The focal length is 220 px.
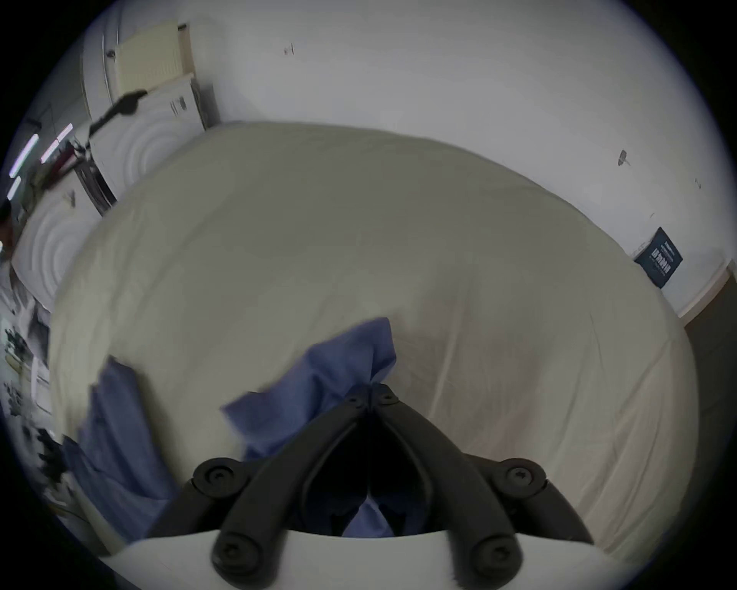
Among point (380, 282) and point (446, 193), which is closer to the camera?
point (380, 282)

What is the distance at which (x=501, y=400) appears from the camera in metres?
0.140

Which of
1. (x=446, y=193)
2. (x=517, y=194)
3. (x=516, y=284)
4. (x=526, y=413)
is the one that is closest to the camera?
(x=526, y=413)

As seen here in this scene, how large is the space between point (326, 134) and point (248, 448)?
1.900ft

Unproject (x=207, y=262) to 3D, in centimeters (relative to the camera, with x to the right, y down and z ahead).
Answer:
(-18.6, -3.8, 20.5)

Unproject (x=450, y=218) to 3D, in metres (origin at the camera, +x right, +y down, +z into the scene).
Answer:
(0.102, -0.096, 0.251)

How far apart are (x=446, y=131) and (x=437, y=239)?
0.442m

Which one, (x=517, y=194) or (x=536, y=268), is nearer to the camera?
(x=536, y=268)

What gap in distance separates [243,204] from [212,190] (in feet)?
0.372

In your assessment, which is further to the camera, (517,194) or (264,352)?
(517,194)

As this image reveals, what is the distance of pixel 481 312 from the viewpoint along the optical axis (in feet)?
0.597

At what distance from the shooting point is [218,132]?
527 millimetres

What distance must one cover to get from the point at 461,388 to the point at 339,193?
0.265m

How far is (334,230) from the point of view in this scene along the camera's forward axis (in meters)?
0.230

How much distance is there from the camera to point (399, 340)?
0.168 metres

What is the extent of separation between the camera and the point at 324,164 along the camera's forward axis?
321 mm

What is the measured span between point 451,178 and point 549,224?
0.618 ft

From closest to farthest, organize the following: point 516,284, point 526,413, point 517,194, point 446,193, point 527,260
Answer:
point 526,413, point 516,284, point 527,260, point 446,193, point 517,194

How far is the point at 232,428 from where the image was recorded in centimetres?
12.5

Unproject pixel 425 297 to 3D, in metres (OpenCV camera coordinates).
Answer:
(0.050, 0.002, 0.189)

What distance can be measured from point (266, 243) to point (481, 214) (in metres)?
0.278

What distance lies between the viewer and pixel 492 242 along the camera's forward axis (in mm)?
233

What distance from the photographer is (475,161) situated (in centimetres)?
37.5
